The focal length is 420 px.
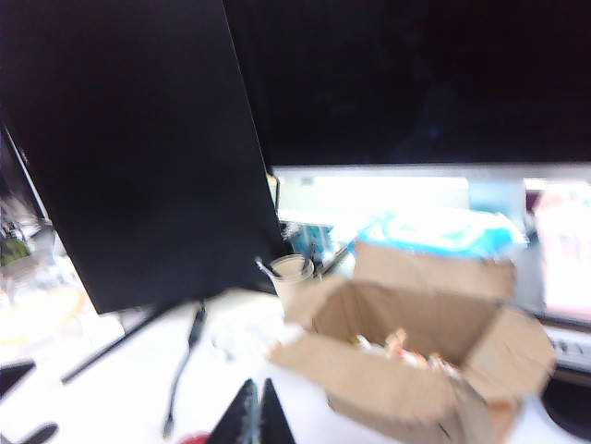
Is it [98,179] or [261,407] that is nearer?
[261,407]

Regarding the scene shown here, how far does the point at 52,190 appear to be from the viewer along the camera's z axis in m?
0.674

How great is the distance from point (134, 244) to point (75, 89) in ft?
0.850

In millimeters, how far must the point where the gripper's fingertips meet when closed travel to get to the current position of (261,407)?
12

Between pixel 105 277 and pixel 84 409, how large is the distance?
0.220 meters

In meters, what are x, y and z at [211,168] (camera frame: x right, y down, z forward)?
(-0.142, -0.082, 0.663)

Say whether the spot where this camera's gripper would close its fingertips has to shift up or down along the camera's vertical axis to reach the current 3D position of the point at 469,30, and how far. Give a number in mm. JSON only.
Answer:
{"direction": "up", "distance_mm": 245}

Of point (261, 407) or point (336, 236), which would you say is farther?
point (336, 236)

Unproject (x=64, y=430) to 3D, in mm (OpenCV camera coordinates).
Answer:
(-333, 295, 592)

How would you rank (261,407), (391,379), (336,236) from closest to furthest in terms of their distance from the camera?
(261,407) < (391,379) < (336,236)

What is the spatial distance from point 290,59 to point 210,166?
0.667 ft

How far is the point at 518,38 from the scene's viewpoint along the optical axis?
1.456 ft

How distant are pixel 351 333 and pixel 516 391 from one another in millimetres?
243

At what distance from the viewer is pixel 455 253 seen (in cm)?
50.7

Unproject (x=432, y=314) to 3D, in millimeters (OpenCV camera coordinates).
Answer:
(153, 110, 490)

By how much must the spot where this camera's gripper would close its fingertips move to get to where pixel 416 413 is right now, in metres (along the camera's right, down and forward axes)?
(0.105, 0.124, 0.256)

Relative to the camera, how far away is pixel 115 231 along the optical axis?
708mm

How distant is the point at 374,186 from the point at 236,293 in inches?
13.53

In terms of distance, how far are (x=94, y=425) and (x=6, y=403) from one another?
0.655 feet

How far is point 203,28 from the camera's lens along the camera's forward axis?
0.577 m

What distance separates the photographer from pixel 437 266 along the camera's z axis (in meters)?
0.498

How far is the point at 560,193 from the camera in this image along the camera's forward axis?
549 millimetres

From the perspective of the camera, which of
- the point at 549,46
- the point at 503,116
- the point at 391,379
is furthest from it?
the point at 503,116

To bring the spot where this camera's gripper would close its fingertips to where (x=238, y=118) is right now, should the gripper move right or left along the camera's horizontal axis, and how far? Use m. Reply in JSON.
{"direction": "left", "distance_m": 0.084}

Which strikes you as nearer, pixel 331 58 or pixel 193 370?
pixel 331 58

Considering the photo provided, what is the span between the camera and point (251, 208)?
0.694 meters

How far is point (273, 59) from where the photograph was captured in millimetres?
606
